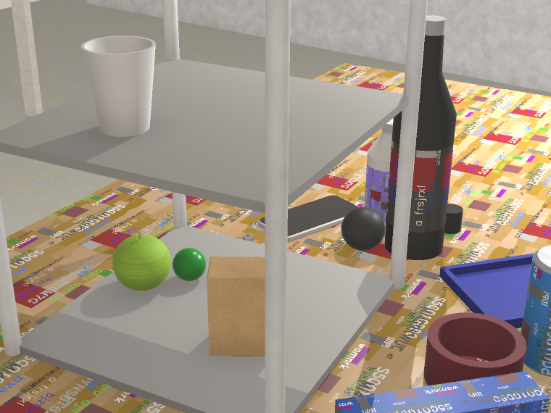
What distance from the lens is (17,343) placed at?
0.877 metres

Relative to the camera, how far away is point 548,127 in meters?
1.525

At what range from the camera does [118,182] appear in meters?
1.286

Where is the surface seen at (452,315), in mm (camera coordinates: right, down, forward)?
(183, 113, 867)

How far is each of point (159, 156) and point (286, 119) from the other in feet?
0.561

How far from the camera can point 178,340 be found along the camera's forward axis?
89.1cm

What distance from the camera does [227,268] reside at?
84.1 cm

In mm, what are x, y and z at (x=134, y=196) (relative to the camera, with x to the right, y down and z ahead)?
(-209, -14, 1241)

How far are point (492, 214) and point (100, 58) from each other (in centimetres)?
65.9

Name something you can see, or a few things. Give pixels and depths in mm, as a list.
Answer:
- cap [453, 219]: 1128 mm
- ball [362, 228]: 1060 mm
- box [236, 306]: 838 mm

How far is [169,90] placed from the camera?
0.919 metres

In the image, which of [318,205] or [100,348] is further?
[318,205]

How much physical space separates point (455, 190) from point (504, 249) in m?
0.191

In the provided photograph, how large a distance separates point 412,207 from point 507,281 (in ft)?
0.476

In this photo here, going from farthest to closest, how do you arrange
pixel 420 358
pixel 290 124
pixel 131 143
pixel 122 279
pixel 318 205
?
pixel 318 205 → pixel 122 279 → pixel 420 358 → pixel 290 124 → pixel 131 143

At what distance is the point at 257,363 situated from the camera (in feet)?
2.804

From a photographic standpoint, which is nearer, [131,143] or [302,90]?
[131,143]

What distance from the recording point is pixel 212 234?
1.113 meters
